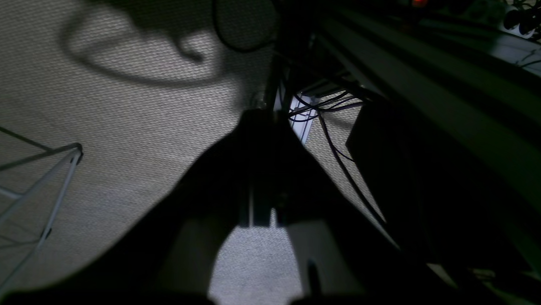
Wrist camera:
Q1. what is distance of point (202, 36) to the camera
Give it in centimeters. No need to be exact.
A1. 54 centimeters

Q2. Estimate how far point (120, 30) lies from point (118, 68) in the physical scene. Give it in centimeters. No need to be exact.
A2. 8 centimeters

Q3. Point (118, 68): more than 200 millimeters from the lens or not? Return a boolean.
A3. true

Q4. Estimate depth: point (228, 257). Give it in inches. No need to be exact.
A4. 35 inches

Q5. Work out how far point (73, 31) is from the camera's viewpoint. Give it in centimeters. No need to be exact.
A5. 53 centimeters

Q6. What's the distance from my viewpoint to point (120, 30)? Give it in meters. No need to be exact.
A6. 0.53 meters

